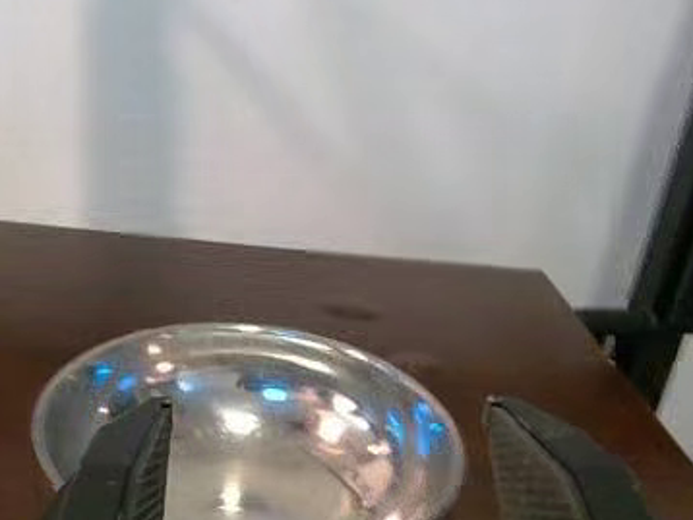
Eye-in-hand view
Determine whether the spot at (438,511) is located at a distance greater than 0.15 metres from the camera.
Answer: yes
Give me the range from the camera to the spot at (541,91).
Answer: 0.968 metres
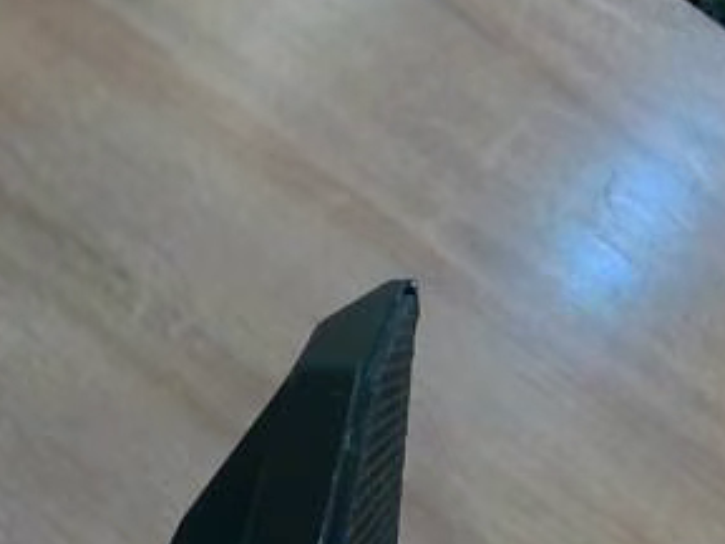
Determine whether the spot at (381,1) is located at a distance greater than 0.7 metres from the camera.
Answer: no
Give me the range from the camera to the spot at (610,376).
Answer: 0.307 metres
